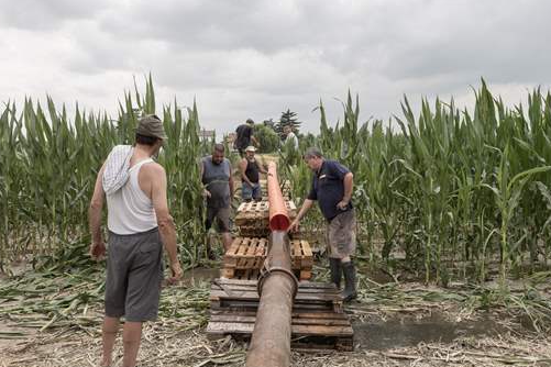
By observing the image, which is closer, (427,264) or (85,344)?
(85,344)

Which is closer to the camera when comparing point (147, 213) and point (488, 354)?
point (147, 213)

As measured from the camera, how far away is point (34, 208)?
6.32m

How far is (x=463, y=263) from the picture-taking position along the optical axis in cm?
556

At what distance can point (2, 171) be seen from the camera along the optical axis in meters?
6.02

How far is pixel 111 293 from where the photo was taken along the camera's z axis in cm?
306

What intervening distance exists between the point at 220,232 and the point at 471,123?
3761mm

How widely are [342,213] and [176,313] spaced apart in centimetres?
201

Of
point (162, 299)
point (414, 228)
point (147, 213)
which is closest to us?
point (147, 213)

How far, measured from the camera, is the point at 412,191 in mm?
5791

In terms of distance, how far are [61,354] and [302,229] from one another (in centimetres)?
506

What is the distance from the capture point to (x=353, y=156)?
6.07 metres

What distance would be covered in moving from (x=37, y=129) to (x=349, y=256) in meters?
4.51

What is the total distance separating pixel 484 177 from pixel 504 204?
587 mm

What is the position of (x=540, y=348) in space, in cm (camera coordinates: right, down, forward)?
(215, 134, 372)

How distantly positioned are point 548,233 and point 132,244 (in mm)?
4587

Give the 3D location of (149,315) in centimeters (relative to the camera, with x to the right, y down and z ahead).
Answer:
(-82, 86, 299)

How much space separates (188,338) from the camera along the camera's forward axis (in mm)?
3878

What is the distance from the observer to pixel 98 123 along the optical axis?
6.90 m

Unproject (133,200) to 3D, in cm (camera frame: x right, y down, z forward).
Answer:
(-92, 11, 297)

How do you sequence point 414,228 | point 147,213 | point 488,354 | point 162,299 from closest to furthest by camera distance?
point 147,213
point 488,354
point 162,299
point 414,228

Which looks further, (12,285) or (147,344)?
(12,285)

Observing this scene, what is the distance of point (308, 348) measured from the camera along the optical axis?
3.70 metres
